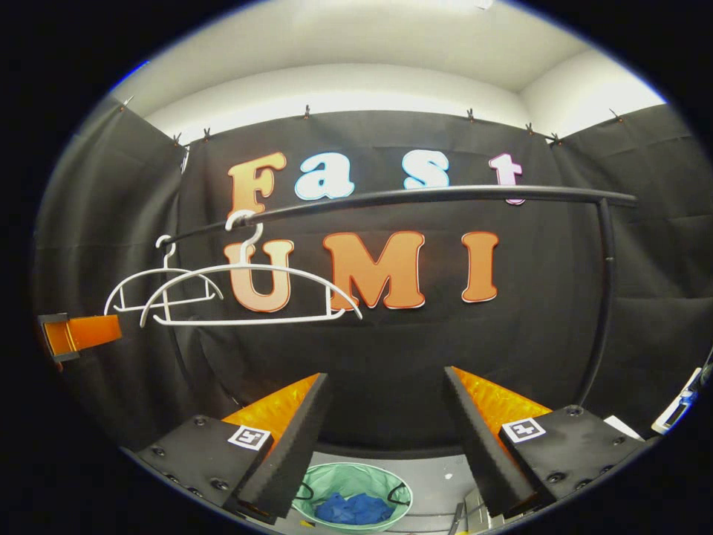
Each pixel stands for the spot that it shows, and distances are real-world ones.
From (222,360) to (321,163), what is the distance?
1.14 meters

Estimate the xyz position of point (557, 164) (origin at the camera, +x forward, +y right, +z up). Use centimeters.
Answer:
(87.8, 113.7, 70.1)

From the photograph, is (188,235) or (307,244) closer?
(188,235)

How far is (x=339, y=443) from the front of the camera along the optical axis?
96.1 centimetres

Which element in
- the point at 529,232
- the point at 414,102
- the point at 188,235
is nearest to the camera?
the point at 188,235

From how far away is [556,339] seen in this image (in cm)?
80.1

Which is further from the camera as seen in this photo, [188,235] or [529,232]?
[529,232]

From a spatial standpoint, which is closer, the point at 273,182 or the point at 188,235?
the point at 188,235

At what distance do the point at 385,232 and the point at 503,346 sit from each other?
29.51 inches

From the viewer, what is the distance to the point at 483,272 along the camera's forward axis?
851 millimetres

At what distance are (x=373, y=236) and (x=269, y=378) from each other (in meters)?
0.85

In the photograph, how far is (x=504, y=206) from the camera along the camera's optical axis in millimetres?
859

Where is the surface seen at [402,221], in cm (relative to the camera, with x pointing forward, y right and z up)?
(88.8, 17.6, 20.4)

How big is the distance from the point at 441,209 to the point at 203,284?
1104mm

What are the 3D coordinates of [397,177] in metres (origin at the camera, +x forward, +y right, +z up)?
(0.917, 0.164, 0.424)

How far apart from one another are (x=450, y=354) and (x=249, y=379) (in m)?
0.94

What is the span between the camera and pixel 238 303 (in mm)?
926

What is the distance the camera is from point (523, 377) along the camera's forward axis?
814 millimetres

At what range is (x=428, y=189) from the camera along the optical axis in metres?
0.24

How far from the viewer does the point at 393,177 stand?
36.14 inches

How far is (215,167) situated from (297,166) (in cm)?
45.6

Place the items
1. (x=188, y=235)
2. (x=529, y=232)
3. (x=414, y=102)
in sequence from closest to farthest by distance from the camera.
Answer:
(x=188, y=235) < (x=529, y=232) < (x=414, y=102)

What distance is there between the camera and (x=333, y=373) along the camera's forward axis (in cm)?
91.4
